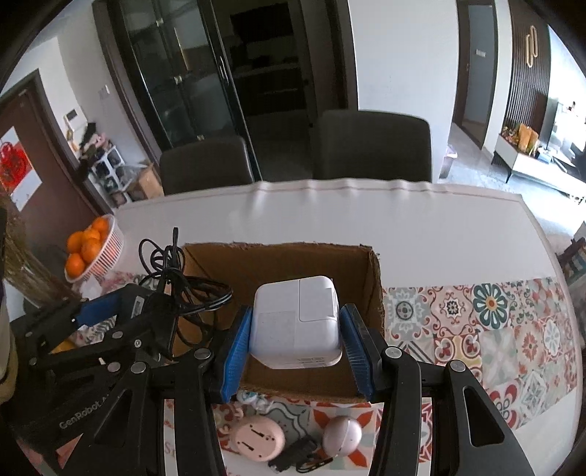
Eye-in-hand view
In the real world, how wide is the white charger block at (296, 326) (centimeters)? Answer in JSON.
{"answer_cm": 4.2}
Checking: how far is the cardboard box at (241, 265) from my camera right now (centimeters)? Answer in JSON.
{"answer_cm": 26.5}
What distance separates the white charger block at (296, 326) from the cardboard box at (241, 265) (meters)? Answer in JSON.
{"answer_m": 0.177}
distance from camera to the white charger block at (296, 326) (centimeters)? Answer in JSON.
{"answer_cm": 10.1}
